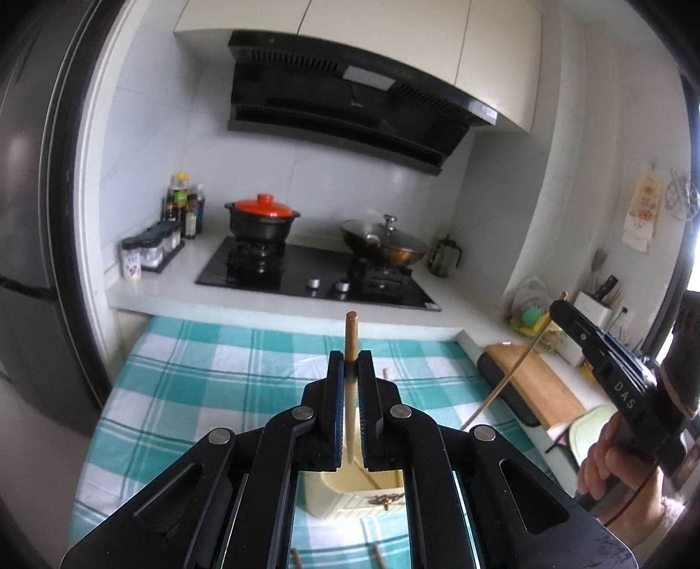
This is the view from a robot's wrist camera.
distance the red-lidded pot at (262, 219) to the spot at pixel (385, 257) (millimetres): 390
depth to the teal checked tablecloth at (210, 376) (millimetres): 464
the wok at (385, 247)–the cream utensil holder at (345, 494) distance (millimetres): 679
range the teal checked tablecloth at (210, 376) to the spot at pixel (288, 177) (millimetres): 838
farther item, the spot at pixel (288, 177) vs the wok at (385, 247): spot at pixel (288, 177)
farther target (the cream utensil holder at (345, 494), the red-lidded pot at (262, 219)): red-lidded pot
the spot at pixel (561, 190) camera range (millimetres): 731
